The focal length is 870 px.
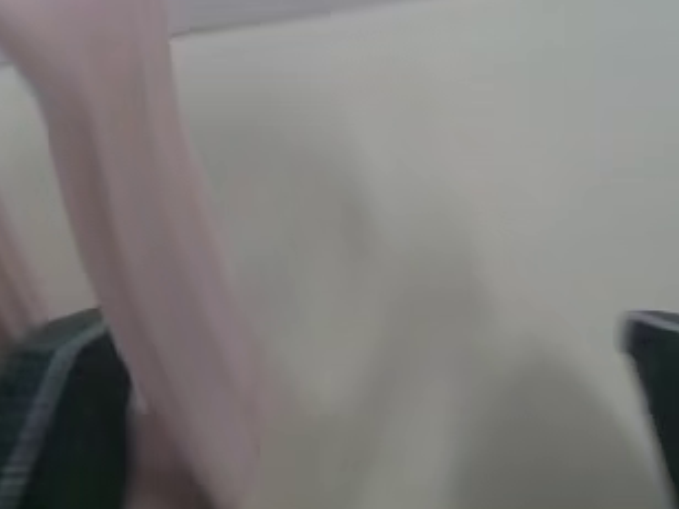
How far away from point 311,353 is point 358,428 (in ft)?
0.044

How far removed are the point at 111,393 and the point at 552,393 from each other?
0.195ft

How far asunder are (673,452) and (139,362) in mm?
54

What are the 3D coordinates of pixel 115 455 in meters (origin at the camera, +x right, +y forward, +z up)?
(-0.020, 0.078, -0.018)

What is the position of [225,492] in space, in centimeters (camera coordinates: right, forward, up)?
(-1.3, 10.0, -2.7)

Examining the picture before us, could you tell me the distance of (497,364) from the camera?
0.116 metres

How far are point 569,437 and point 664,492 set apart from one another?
0.012 m

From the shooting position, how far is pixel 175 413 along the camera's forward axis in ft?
0.276

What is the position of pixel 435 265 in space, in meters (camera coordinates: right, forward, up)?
(0.014, 0.129, -0.002)

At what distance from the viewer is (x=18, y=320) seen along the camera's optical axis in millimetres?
97

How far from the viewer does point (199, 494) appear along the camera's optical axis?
9.9 cm

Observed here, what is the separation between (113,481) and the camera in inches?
3.05

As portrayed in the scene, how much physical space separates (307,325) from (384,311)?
0.011 m

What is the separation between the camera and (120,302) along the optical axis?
0.075m

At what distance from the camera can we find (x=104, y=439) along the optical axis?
0.250 feet

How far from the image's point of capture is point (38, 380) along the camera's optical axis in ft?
0.229

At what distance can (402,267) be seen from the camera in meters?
0.129
